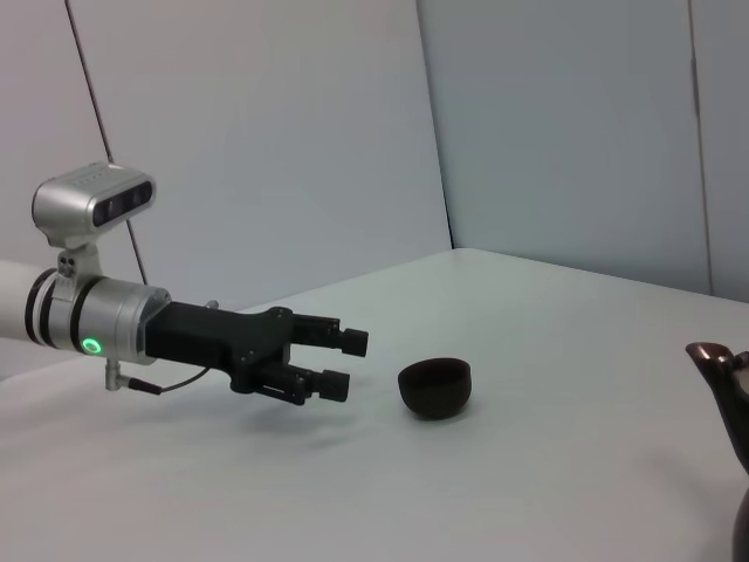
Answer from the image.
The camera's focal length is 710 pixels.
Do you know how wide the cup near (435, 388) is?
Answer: approximately 4.9 centimetres
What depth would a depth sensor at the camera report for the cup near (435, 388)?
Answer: approximately 46.7 centimetres
